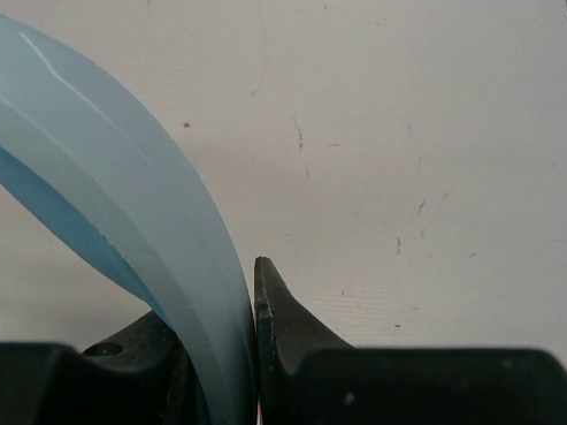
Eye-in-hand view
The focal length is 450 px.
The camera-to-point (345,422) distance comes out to 3.5 centimetres.
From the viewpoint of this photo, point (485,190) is 42.0 centimetres away.
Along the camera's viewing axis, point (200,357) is 8.1 centimetres out.
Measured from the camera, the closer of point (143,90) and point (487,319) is point (487,319).
